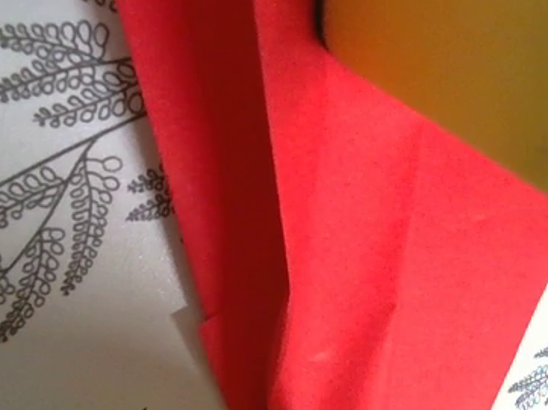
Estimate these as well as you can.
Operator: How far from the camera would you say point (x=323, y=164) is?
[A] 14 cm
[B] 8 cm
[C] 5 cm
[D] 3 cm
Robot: [B]
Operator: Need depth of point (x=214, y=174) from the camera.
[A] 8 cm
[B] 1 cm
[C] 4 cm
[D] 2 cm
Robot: [A]
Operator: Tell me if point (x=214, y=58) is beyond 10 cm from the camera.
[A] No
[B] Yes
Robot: [A]
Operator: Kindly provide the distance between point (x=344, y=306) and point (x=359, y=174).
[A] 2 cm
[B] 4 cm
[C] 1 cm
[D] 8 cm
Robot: [A]
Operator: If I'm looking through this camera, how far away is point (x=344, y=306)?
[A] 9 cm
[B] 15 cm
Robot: [A]
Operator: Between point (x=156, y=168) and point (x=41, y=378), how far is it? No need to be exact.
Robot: 3 cm
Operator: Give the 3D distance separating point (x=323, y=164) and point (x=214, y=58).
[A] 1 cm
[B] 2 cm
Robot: [B]
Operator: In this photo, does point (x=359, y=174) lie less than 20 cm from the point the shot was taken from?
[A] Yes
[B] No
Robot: [A]
